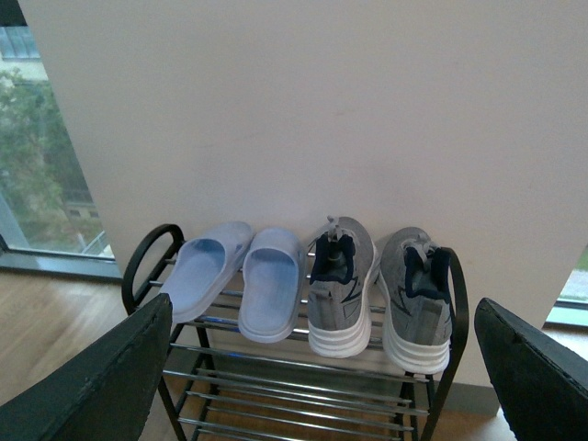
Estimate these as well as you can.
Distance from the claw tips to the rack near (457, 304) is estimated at 0.411 m.
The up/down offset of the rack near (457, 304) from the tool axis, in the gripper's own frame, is 0.244 m down.
